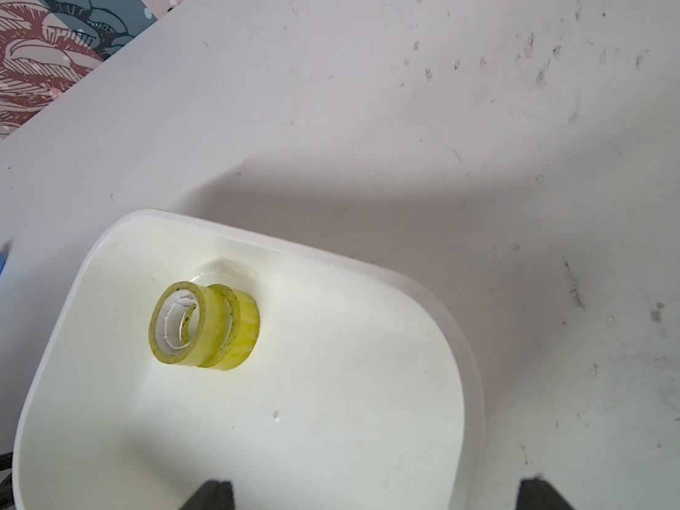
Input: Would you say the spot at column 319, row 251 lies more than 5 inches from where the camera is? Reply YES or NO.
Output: YES
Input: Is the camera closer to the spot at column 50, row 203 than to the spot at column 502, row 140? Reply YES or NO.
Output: NO
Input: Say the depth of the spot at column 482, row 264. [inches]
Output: 8.2 inches
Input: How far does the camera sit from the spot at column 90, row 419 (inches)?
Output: 10.6 inches
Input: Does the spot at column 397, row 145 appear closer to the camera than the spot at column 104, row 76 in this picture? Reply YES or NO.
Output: YES
